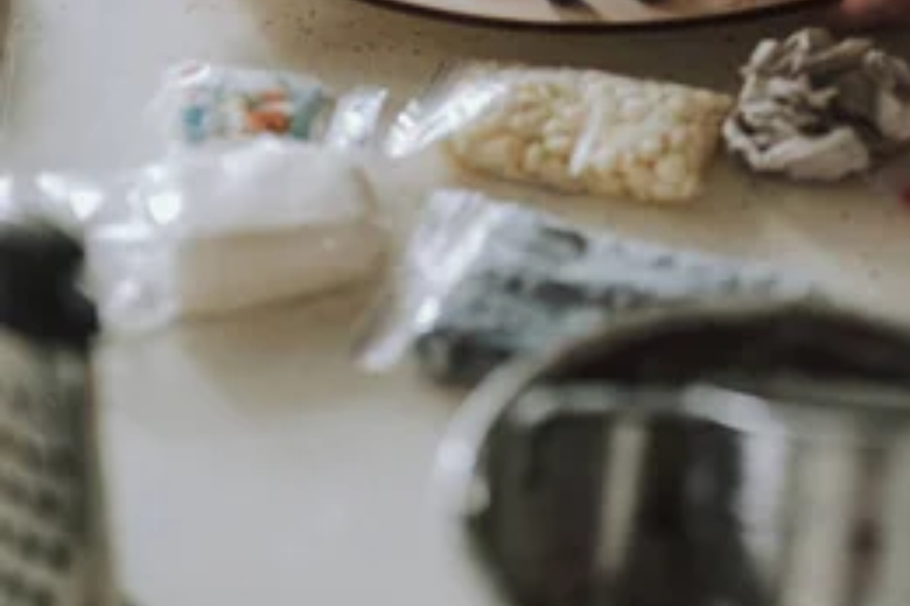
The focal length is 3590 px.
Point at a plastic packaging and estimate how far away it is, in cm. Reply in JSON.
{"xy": [533, 285], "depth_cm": 133.5}
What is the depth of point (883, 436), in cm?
117.4
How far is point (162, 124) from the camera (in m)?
1.430
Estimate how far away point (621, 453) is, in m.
1.179
